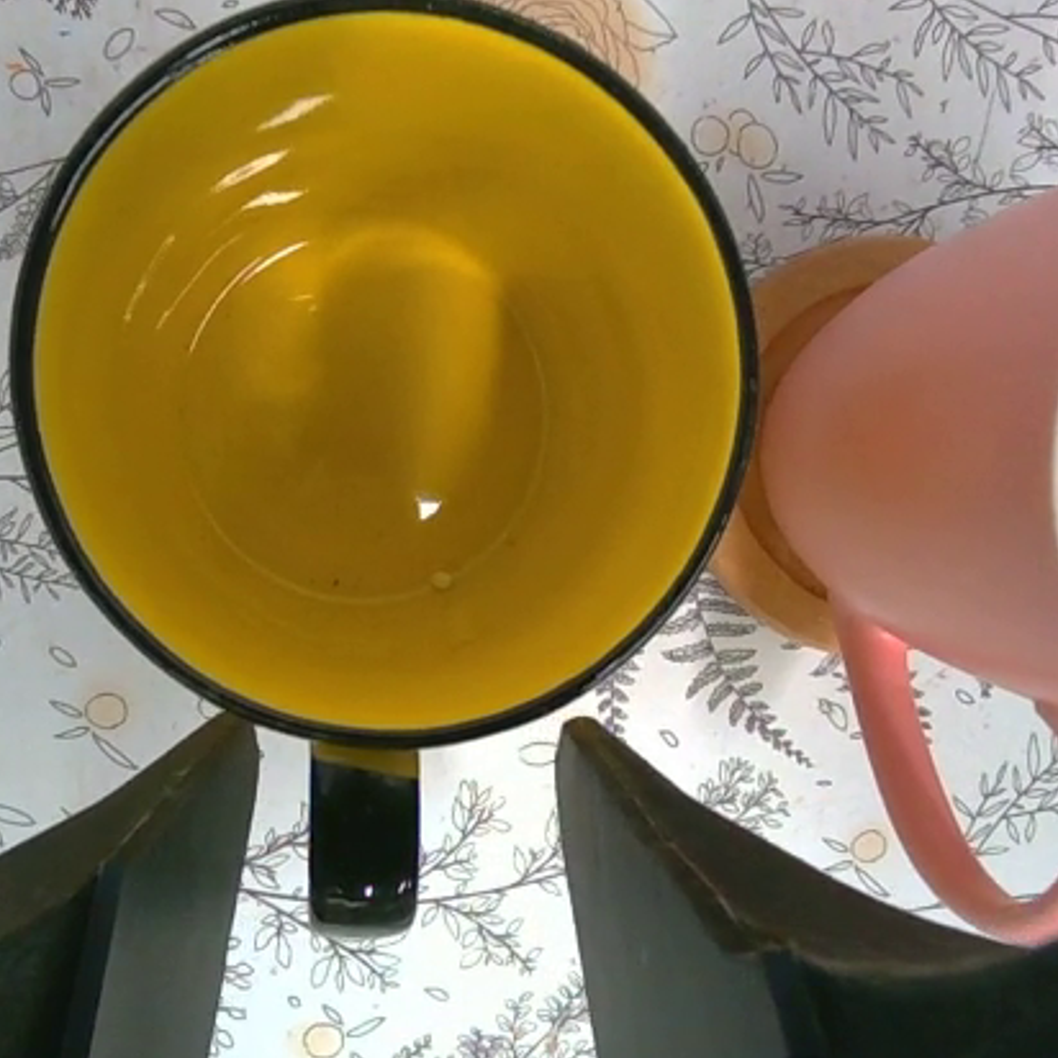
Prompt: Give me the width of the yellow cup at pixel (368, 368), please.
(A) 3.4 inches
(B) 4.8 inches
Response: A

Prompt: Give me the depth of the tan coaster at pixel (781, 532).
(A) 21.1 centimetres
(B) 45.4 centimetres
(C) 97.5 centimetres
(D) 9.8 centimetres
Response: A

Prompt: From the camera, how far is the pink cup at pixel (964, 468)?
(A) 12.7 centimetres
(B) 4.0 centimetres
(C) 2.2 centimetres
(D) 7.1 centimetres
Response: A

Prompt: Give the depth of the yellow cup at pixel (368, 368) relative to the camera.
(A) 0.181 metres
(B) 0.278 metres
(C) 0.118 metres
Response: A

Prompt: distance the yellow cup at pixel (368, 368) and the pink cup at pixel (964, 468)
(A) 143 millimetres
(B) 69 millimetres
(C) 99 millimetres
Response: C

